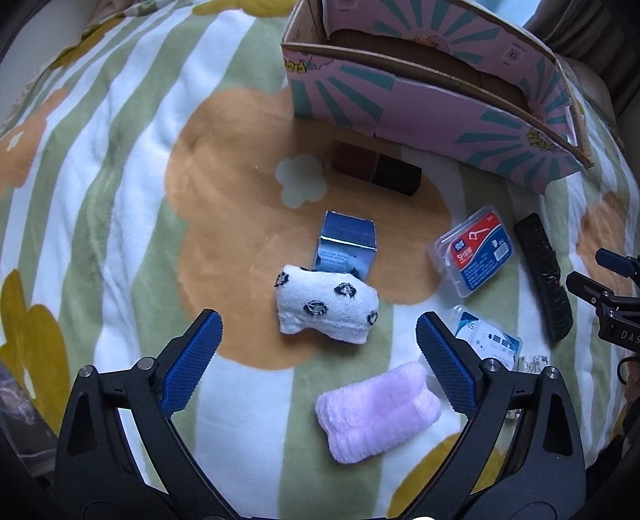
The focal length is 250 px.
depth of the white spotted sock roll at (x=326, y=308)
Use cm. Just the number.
15.0
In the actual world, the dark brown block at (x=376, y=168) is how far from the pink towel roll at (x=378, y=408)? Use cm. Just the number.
18.8
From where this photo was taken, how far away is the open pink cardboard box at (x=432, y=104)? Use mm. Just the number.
162
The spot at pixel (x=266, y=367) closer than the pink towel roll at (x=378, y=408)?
No
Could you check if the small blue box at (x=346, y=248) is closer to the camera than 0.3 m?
Yes
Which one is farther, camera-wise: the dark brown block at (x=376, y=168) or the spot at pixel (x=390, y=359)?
dark brown block at (x=376, y=168)
